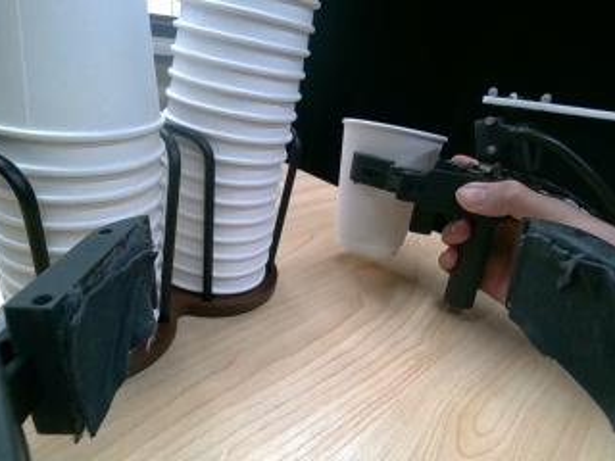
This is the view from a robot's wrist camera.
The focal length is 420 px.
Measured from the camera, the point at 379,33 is 49 in away.
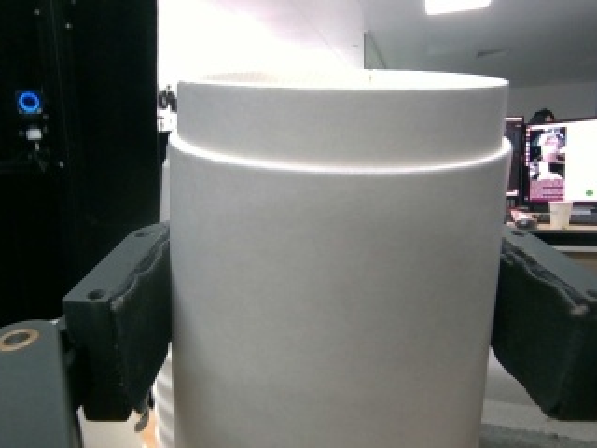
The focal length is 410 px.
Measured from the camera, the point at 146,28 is 53 in away.
